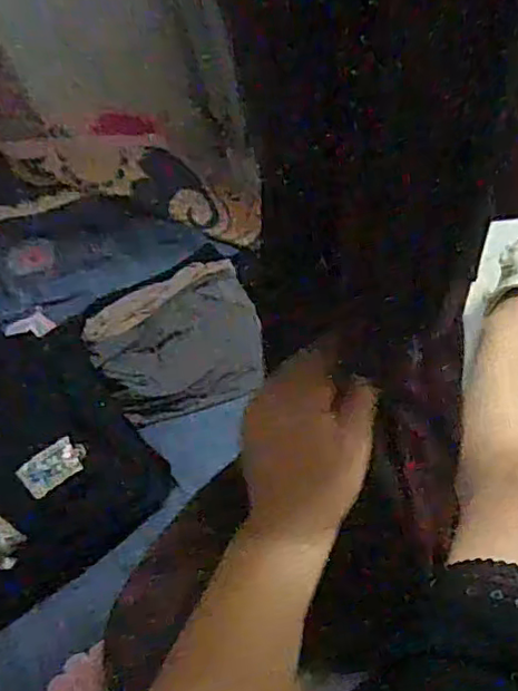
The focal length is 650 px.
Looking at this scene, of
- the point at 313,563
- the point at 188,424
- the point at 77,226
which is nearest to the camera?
the point at 313,563

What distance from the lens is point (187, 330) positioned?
2.794 feet

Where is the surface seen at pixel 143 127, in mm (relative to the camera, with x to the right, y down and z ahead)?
(-150, -289, 1007)

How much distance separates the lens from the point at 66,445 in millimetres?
674

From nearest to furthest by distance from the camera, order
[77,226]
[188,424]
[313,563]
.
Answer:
[313,563] → [188,424] → [77,226]

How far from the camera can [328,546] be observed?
0.39 metres

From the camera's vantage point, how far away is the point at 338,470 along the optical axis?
0.39 metres

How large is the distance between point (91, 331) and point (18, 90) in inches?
15.67

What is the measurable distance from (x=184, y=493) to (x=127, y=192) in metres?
0.47

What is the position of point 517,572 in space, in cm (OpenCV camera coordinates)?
(22.7, 19.9, 52.9)

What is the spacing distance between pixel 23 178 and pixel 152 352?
38.2 cm

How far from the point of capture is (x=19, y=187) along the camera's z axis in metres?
1.06

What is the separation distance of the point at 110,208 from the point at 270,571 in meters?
0.75

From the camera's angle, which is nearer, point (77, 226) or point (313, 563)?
point (313, 563)

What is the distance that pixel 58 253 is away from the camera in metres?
1.03

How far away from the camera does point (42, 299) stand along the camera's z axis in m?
0.99

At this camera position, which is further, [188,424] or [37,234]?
[37,234]

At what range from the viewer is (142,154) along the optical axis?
3.314 ft

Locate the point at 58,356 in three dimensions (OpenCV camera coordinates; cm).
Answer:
(-22.8, 2.0, 81.8)

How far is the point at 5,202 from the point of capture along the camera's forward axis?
3.492ft

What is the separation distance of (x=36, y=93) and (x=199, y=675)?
0.90 metres

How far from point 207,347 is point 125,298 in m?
0.14
